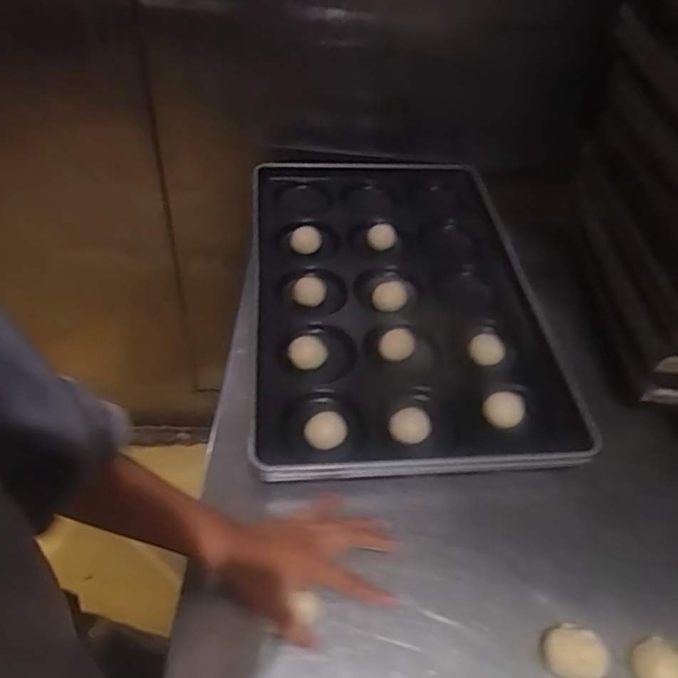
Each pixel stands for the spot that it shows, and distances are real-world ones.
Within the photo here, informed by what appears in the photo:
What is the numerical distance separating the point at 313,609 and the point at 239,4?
0.789 metres

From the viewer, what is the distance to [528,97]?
1.092 meters

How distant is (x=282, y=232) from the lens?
35.59 inches

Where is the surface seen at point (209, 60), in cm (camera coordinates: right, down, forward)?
(-20.4, -43.7, 86.8)

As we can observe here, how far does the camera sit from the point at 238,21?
818mm

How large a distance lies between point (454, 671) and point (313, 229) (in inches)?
25.25

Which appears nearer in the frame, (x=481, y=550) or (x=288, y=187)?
(x=481, y=550)

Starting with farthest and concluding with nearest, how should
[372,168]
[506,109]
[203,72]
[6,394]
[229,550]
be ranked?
1. [506,109]
2. [372,168]
3. [203,72]
4. [229,550]
5. [6,394]

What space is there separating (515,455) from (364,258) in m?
0.407

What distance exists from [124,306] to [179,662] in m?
0.720

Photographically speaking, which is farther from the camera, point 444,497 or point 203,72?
point 203,72

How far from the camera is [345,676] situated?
1.644ft

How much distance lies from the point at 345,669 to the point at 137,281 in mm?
787

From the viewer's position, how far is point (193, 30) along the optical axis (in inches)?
32.81

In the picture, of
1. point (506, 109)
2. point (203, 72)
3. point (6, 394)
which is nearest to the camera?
point (6, 394)

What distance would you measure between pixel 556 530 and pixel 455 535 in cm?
11.6

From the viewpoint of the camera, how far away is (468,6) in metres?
0.891

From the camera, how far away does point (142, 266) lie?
1.042 m

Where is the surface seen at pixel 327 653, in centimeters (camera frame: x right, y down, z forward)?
(-1.1, 29.1, 51.2)

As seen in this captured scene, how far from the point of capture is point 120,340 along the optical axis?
1.082 meters

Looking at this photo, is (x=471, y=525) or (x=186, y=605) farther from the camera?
(x=471, y=525)

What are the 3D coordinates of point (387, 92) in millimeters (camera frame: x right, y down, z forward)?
(114, -573, 1290)

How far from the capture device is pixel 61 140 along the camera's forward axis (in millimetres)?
943
